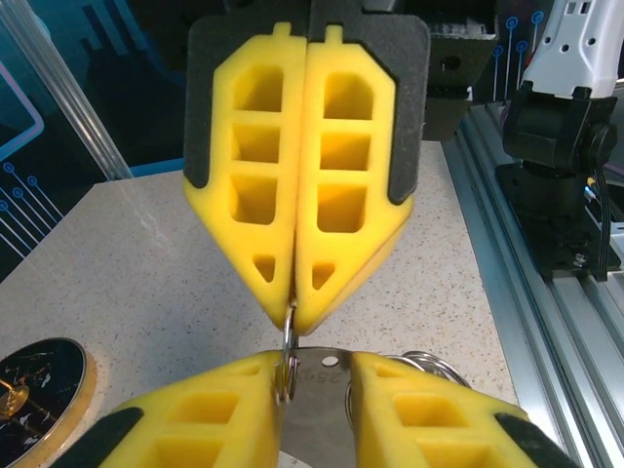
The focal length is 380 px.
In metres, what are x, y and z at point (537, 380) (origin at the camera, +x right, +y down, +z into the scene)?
(0.183, 0.119, 0.304)

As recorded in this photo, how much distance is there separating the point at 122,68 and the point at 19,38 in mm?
163

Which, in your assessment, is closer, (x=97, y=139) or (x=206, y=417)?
(x=206, y=417)

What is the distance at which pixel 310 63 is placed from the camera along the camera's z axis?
0.08 meters

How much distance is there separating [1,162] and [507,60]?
848 millimetres

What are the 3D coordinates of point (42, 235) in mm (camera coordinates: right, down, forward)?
(-485, 4, 676)

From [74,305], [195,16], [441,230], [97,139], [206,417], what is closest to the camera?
[206,417]

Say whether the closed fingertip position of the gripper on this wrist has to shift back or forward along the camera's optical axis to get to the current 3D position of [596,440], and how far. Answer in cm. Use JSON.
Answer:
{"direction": "forward", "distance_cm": 17.2}

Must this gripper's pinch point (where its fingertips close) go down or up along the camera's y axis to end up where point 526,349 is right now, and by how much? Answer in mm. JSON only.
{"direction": "down", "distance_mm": 66}

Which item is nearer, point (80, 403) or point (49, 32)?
point (80, 403)

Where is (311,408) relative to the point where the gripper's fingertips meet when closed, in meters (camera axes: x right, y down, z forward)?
(-0.001, 0.012, 0.007)

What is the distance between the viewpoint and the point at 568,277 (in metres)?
0.37

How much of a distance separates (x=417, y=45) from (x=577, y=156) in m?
0.34

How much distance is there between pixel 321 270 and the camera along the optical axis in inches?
3.22

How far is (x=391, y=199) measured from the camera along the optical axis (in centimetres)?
7.9

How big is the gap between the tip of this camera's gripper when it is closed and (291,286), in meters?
0.03

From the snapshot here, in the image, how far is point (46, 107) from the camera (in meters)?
0.70

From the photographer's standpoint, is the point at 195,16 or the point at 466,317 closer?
the point at 195,16

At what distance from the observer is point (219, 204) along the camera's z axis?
0.08 meters

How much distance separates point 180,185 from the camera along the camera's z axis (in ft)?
2.31

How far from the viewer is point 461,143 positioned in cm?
59.5

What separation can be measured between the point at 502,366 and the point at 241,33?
1.088 ft

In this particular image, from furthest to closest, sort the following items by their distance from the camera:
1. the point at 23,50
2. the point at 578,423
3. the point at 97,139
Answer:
the point at 97,139
the point at 23,50
the point at 578,423

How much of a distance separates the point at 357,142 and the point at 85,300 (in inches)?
21.61

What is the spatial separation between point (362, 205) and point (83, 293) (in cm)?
55.9

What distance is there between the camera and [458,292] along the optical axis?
0.38 metres

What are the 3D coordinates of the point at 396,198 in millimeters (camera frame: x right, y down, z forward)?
(17, -7, 79)
